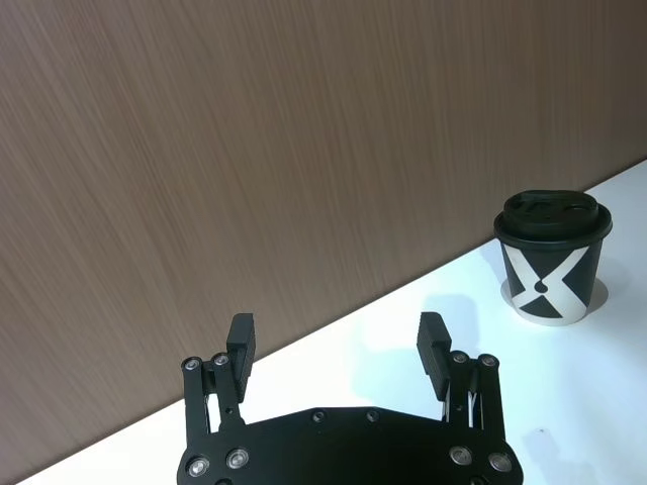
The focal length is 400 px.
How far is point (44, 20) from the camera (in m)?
0.272
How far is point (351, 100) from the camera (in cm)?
38.9
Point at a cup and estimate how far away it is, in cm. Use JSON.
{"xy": [551, 231], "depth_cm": 31.6}
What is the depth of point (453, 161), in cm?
46.8
